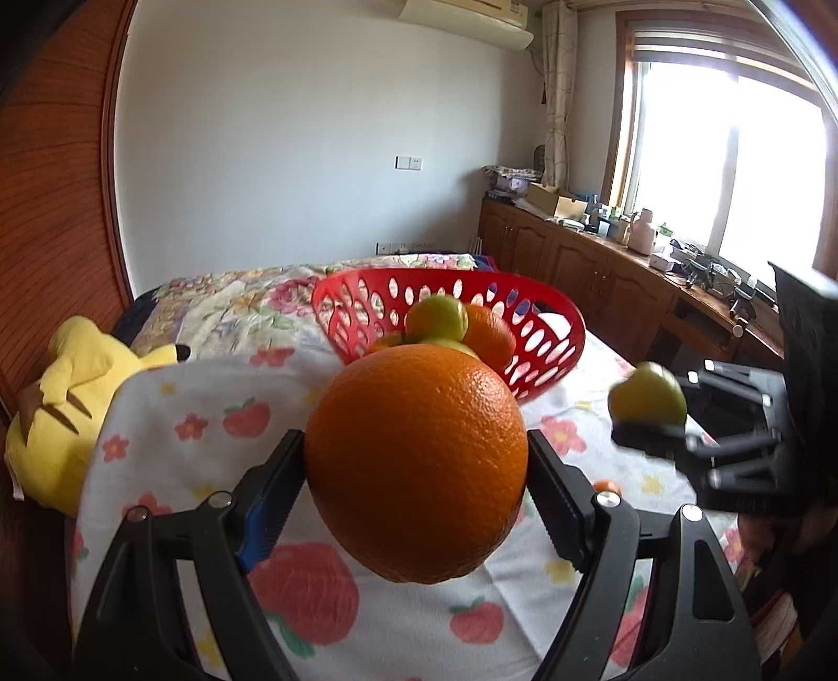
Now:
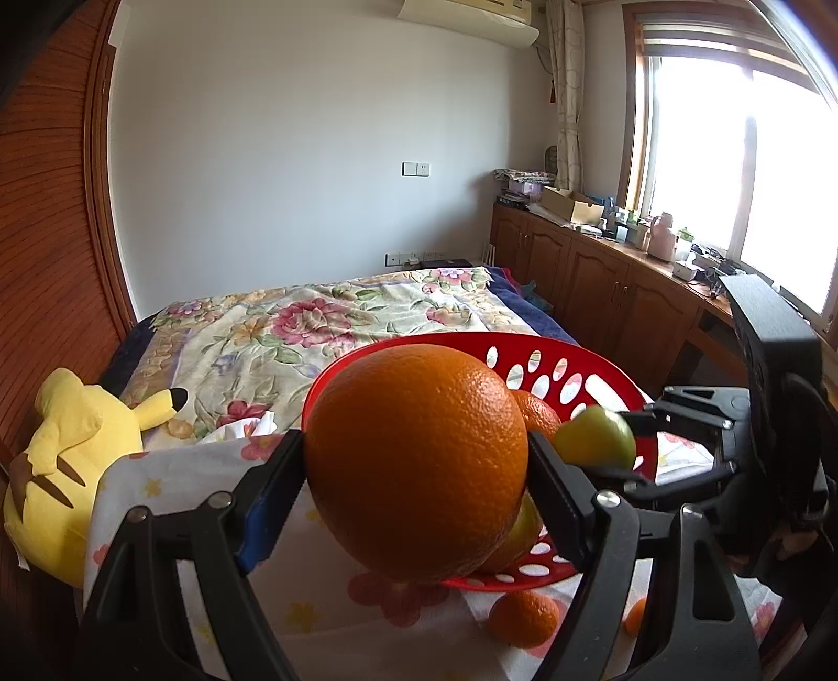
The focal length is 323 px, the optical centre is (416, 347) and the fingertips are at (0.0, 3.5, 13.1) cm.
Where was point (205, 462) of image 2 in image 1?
[217, 368]
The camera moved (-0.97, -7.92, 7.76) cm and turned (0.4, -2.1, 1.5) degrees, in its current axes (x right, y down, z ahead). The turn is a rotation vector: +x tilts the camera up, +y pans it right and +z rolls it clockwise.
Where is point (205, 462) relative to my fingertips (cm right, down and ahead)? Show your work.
In image 1: (217, 368)
Lens distortion: too large to triangulate
Estimated depth ≈ 24.8 cm
Right of the camera ≈ -20.4 cm
Down from the camera ≈ 11.1 cm
Offset = (right, down, depth) - fingertips = (-20.4, 11.1, 24.8) - (0.0, 3.5, 13.1) = (-20.4, 7.6, 11.7) cm
Between the fingers? no
